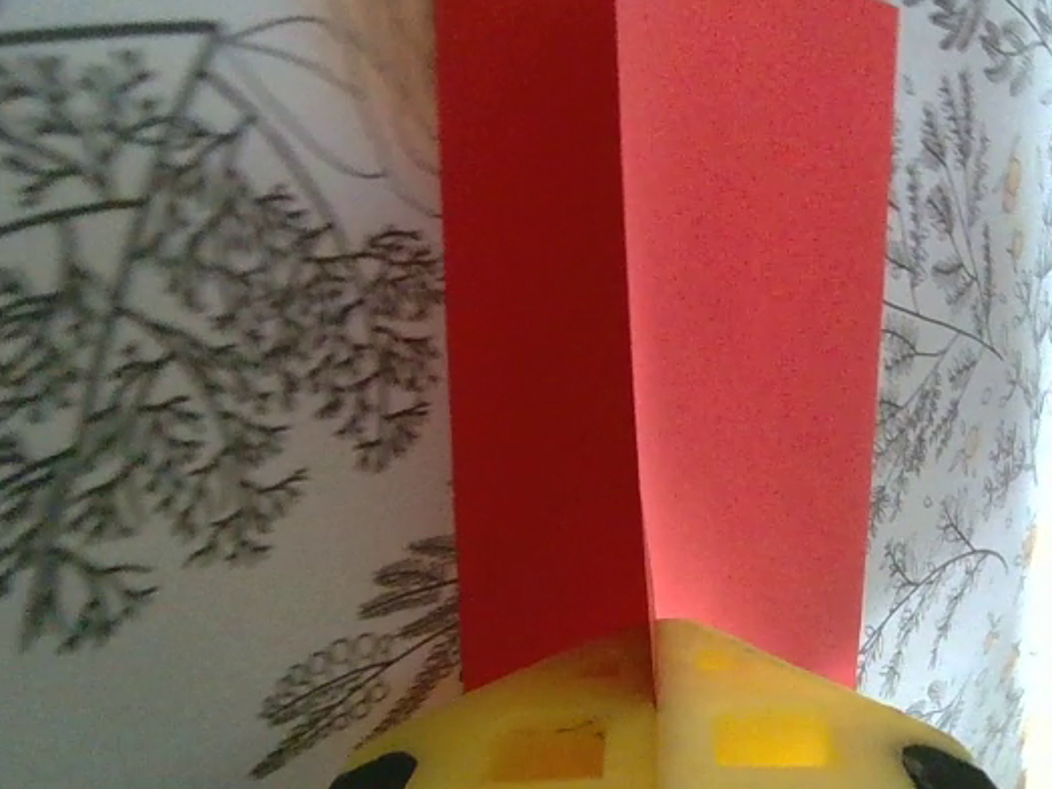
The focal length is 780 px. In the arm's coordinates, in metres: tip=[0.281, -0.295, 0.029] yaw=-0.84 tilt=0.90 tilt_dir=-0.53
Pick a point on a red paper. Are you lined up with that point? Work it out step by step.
Red paper: pixel (749, 67)
Going straight down, the gripper lands at: (581, 629)
Offset right in the image ≈ 0.031 m
Offset up in the image ≈ 0.073 m
Image right, in the arm's axes = (cos(yaw), sin(yaw)) = (cos(-0.84), sin(-0.84)) = (0.667, -0.745)
Image up, in the arm's axes = (-sin(yaw), cos(yaw)) = (0.745, 0.667)
Move = offset right × image right + offset up × image up = 0.031 × (0.667, -0.745) + 0.073 × (0.745, 0.667) = (0.075, 0.026) m
Target = tip + move = (0.281, -0.295) + (0.075, 0.026) = (0.356, -0.269) m
Distance to move = √(0.075² + 0.026²) = 0.079 m
Lined up (within 0.02 m)? 0.079 ≥ 0.02, so no
